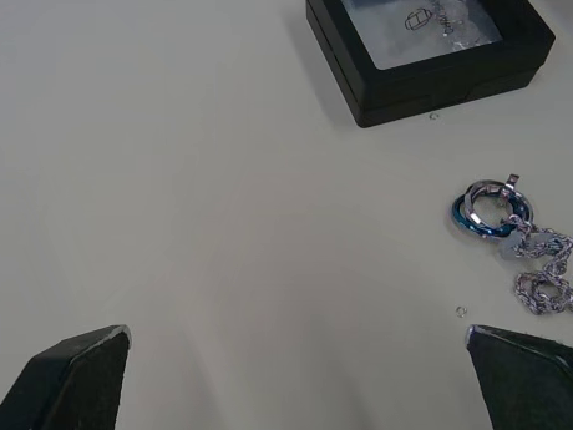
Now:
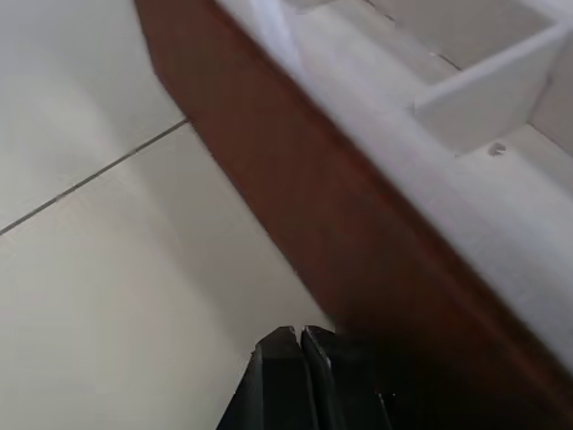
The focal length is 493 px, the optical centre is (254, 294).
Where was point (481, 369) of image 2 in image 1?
on the gripper
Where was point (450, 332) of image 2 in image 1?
on the gripper
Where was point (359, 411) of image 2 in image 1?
on the gripper
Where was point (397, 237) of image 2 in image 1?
out of view
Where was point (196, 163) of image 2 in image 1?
out of view
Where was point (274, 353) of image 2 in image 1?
on the gripper
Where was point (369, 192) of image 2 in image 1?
out of view
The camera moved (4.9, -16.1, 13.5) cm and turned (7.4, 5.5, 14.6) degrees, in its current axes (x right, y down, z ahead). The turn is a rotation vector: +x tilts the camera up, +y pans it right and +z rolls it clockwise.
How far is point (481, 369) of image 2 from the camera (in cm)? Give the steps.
Same point in image 1: it moves with the camera, so can't triangulate
Estimated depth ≈ 6.5 cm
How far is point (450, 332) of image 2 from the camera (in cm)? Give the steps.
Same point in image 1: it moves with the camera, so can't triangulate
Estimated depth ≈ 6.7 cm
